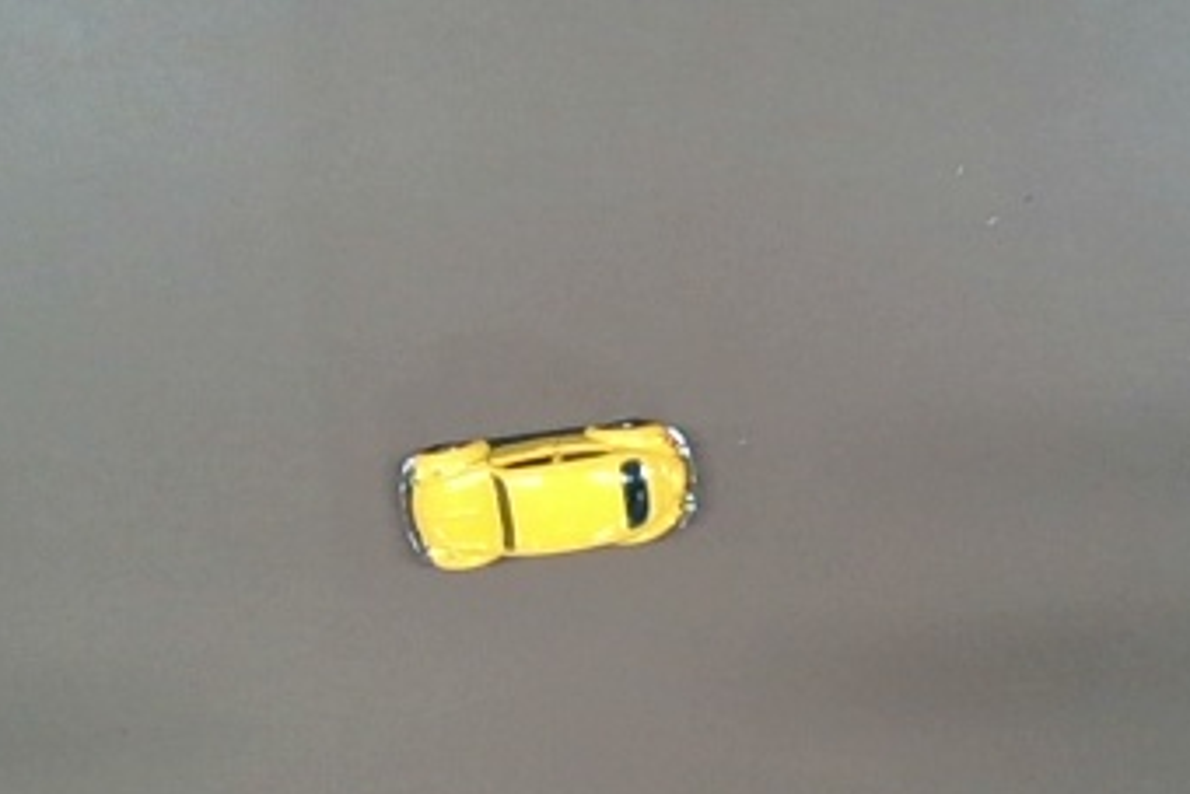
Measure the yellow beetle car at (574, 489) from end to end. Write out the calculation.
Real span ≈ 11.1 cm
Edges: (405, 514), (693, 473)
Apparent span = sqrt((693 - 405)^2 + (514 - 473)^2) = 291 px
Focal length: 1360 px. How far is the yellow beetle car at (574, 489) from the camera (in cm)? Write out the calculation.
Distance = focal length * real span / apparent span = 1360 * 11.1 / 291 = 51.9 cm
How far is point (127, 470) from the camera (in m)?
0.53
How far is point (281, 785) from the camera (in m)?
0.56
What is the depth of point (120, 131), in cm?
50.0
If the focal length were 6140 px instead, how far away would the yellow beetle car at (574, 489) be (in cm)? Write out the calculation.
Distance = focal length * real span / apparent span = 6140 * 11.1 / 291 = 234.2 cm
